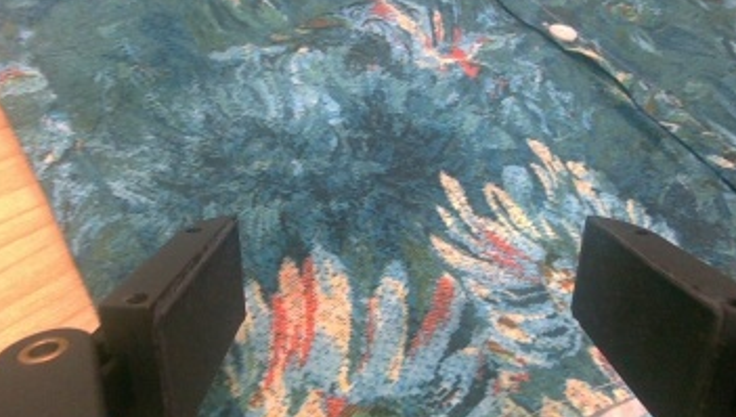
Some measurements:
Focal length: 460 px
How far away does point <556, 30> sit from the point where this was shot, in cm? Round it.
approximately 24 cm
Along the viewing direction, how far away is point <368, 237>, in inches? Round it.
approximately 6 in
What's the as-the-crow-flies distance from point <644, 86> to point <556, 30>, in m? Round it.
approximately 0.05 m
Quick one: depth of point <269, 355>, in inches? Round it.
approximately 5 in
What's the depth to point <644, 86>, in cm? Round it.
approximately 22 cm
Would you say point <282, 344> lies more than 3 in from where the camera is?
yes
